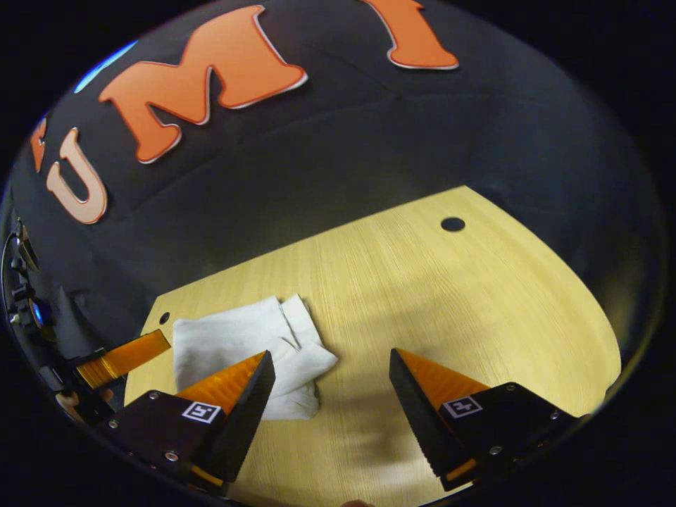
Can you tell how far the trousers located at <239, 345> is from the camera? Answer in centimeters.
34.3 cm
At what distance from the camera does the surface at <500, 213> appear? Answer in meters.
0.404 m
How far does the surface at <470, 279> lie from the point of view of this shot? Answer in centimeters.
32.1 cm
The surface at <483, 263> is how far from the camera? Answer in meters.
0.331 m
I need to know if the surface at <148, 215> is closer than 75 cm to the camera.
Yep
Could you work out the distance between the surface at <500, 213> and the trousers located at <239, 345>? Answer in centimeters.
61.6 cm
